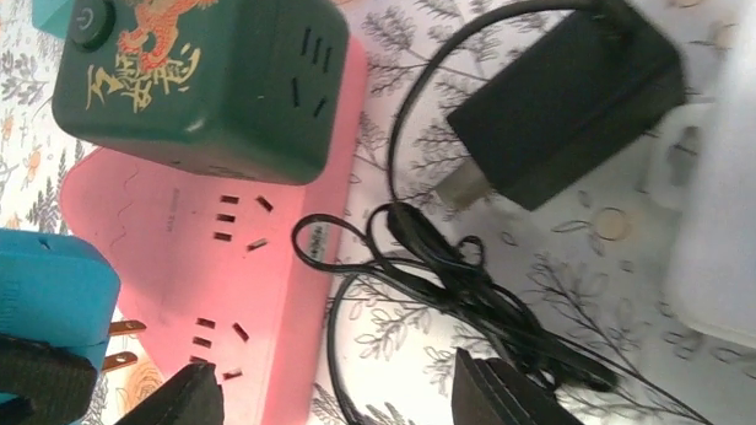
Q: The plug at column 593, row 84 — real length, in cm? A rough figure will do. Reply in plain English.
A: Measured along its longest side, the plug at column 593, row 84 is about 6 centimetres.
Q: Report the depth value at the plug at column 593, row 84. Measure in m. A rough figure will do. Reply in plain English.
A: The camera is separated from the plug at column 593, row 84 by 0.12 metres.
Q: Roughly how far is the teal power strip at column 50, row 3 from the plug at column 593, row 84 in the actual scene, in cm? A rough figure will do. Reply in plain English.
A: Going straight from the teal power strip at column 50, row 3 to the plug at column 593, row 84 covers 29 centimetres.
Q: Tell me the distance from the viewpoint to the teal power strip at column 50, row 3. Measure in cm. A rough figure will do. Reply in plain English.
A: The camera is separated from the teal power strip at column 50, row 3 by 29 centimetres.
